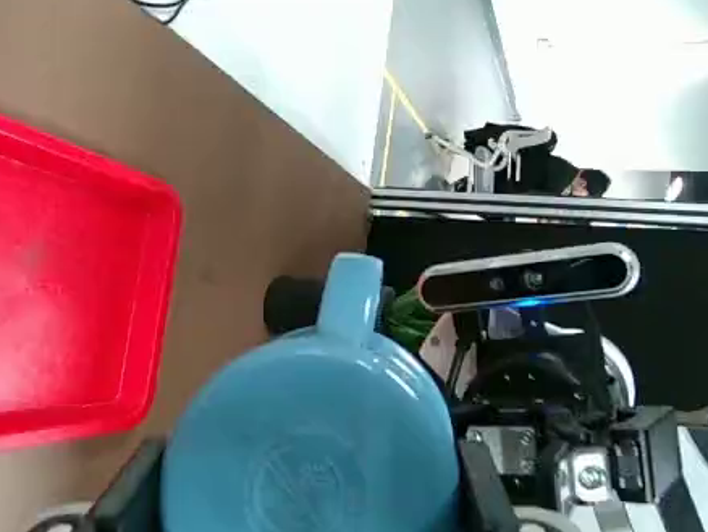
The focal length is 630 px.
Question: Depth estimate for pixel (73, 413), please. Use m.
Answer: About 0.604 metres.

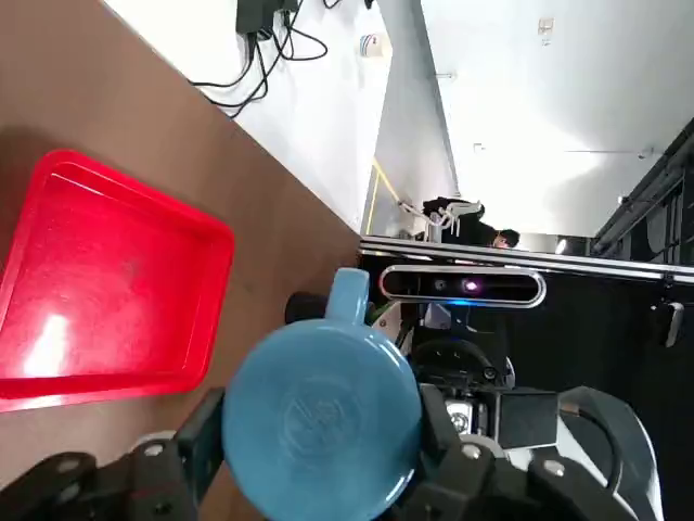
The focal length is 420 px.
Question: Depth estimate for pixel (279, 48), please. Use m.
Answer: About 0.810 metres.

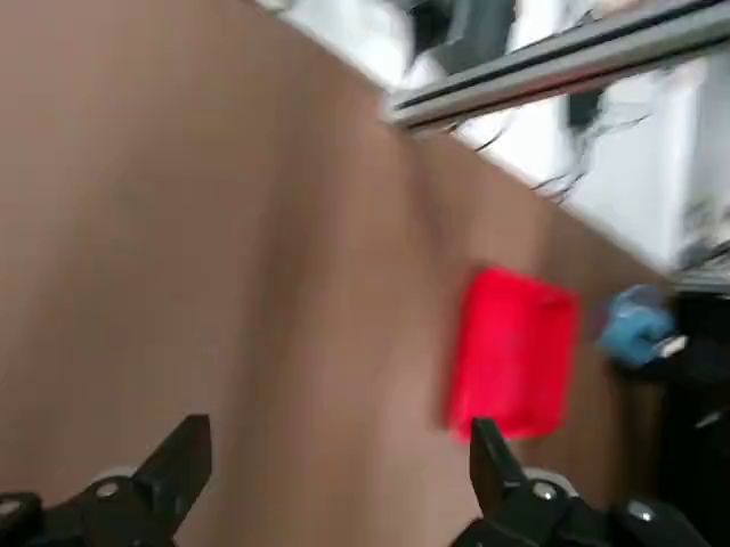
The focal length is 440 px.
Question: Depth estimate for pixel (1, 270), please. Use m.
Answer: About 0.322 metres.

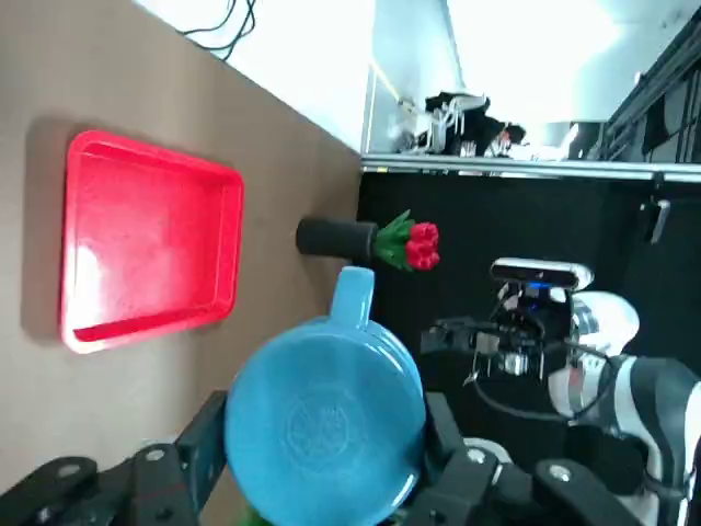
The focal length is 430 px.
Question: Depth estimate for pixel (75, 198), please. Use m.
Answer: About 0.483 metres.

